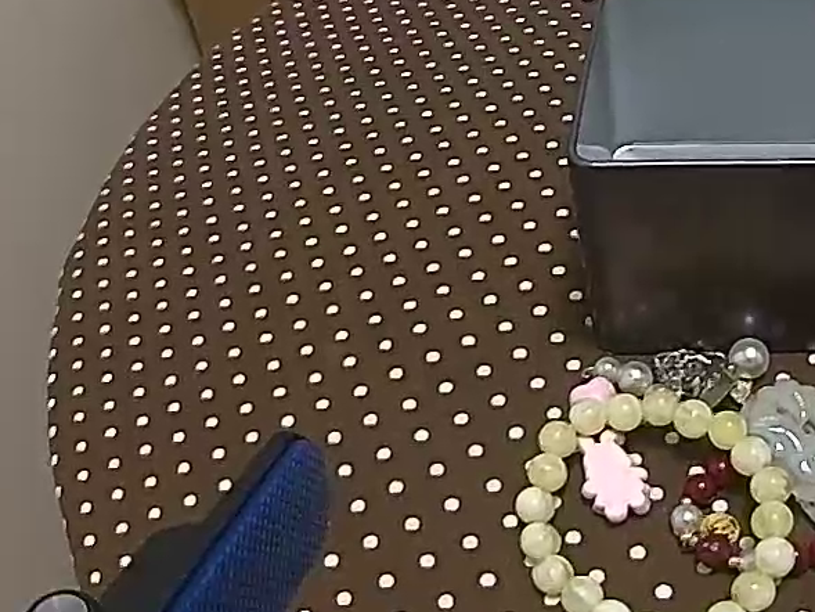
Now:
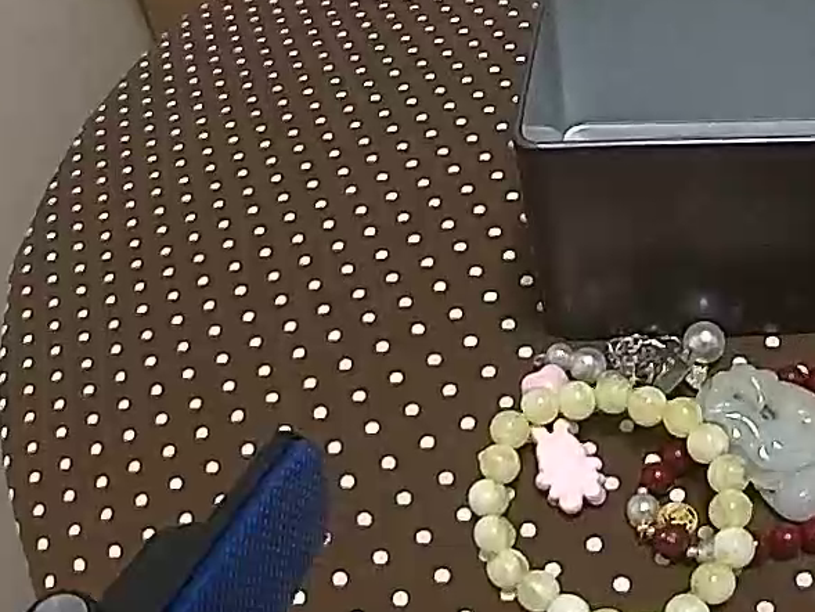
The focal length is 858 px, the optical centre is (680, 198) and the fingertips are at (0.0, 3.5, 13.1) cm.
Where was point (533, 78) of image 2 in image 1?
[586, 97]
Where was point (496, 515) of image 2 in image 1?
[542, 522]
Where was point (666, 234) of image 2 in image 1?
[713, 252]
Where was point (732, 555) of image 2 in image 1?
[773, 565]
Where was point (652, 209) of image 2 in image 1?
[700, 228]
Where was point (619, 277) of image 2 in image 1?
[667, 293]
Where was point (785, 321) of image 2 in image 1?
out of view
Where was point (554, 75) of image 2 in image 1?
[605, 95]
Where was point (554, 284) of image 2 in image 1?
[604, 299]
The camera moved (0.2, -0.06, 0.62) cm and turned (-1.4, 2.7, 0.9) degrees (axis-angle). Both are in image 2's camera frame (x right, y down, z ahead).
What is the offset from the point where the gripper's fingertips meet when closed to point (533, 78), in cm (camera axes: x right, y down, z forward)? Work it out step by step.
Match in image 1: (586, 97)
Lens distortion: too large to triangulate
Depth by eye ≈ 22.0 cm
Right of the camera = (x − centre x) × depth ÷ focal length = (533 − 680) × 22.0 ÷ 858 = -3.8 cm
Down from the camera = (y − centre y) × depth ÷ focal length = (78 − 198) × 22.0 ÷ 858 = -3.1 cm
From the fingertips = (right, down, depth) − fingertips = (-3.8, -3.1, 22.0) − (0.0, 3.5, 13.1) = (-3.8, -6.6, 8.9) cm
Between the fingers? no
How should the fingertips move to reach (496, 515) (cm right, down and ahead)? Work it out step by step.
Match in image 1: (542, 522)
Lens distortion: large, but it has little effect on this depth
Corrected for the turn = (542, 522) rotated by (1.4, -2.7, -0.9) degrees = (507, 503)
Shift in y = 503 − 515 = -12 px
Pixels from centre = 503 − 198 = 305 px
Depth = (focal length × move down − pixels from centre × move ahead) ÷ shift = (858 × (-0.06) − 305 × 0.62) ÷ (-12) = (-51.48 − 189.1) ÷ (-12) = -240.58 ÷ (-12) = 20.0 cm
Right of the camera ≈ -4.6 cm
Down from the camera ≈ 7.9 cm
From the fingertips = (right, down, depth) − fingertips = (-4.6, 7.9, 20.0) − (0.0, 3.5, 13.1) = (-4.6, 4.4, 6.9) cm
Between the fingers? no
